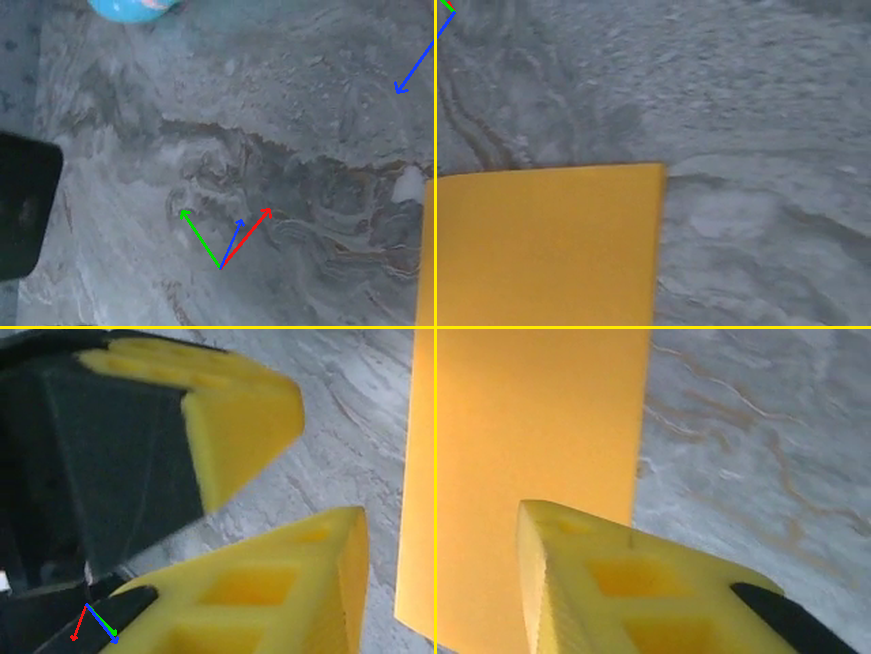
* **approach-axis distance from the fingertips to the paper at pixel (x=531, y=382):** 11cm
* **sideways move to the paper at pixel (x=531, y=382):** 4cm right
